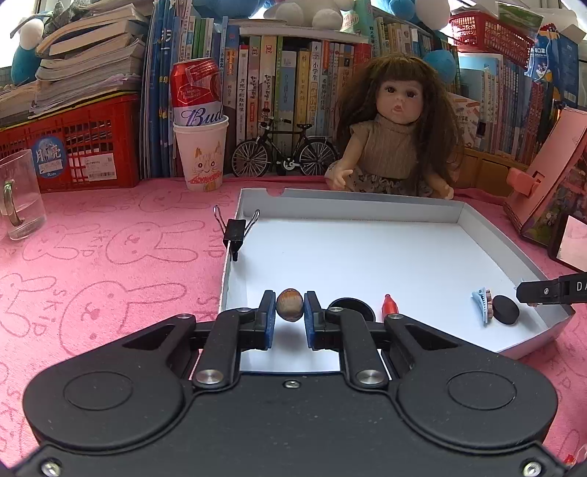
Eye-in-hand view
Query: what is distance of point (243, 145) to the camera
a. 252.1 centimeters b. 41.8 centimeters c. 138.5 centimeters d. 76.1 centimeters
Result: b
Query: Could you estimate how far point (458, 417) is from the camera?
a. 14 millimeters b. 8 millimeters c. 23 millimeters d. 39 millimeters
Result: d
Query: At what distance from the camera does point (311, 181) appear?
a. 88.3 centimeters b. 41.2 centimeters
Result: b
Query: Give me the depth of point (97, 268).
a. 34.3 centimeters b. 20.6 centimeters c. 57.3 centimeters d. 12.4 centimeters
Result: b
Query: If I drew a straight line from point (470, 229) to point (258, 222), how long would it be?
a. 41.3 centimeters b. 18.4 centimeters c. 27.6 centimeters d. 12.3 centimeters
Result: c
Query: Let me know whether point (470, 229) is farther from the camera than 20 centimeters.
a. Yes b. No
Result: a
